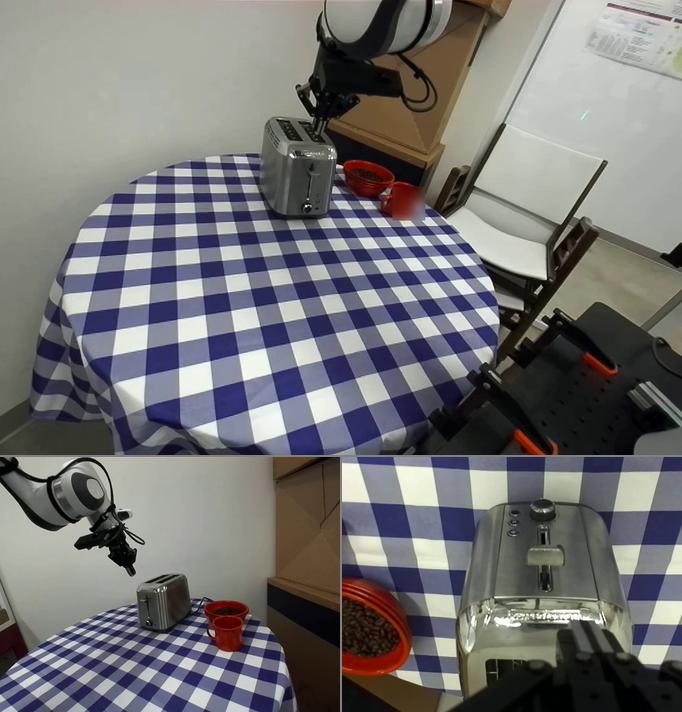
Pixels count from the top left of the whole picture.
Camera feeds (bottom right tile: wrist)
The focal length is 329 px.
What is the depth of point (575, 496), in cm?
36.5
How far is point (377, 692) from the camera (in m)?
0.929
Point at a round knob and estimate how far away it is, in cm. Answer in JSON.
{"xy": [542, 511], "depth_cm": 32.0}
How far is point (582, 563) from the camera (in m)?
0.275
